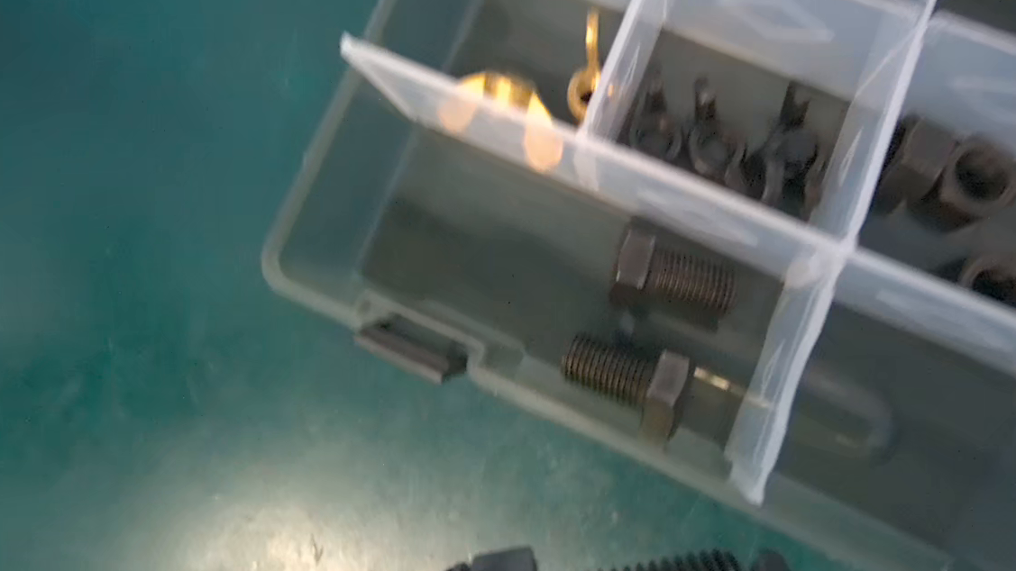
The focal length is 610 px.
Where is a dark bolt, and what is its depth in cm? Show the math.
Pixel: (643, 378)
Edges: (561, 362), (682, 403)
Size in the image = sqrt((682 - 561)^2 + (403 - 362)^2) = 128 px
True size ≈ 4.1 cm
Distance = focal length * true size / size in the image = 610 * 4.1 / 128 = 19.5 cm
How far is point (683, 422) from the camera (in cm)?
20.2
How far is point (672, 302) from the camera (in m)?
0.20
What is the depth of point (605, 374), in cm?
19.3
